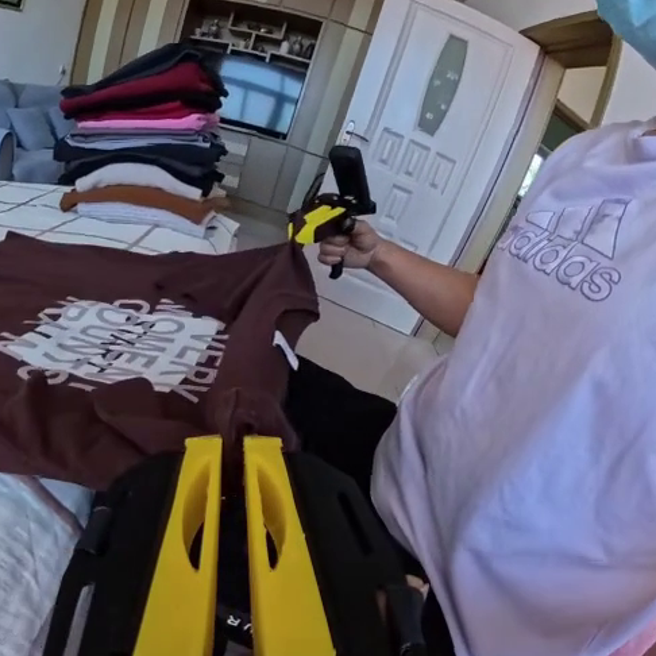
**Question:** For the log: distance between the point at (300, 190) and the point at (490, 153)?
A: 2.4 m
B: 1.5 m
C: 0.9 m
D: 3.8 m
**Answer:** A: 2.4 m

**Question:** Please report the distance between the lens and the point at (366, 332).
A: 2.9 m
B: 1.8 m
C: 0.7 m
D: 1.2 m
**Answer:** A: 2.9 m

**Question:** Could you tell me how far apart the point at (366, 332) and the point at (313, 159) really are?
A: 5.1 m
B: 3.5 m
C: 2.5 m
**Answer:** C: 2.5 m

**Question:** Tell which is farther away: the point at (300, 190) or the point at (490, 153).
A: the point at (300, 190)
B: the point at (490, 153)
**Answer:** A: the point at (300, 190)

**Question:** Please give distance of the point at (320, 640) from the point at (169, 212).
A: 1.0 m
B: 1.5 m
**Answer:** A: 1.0 m

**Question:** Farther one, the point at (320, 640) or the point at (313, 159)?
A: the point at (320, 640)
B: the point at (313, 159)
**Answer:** B: the point at (313, 159)

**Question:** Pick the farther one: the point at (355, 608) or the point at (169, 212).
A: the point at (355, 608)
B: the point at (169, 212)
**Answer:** B: the point at (169, 212)

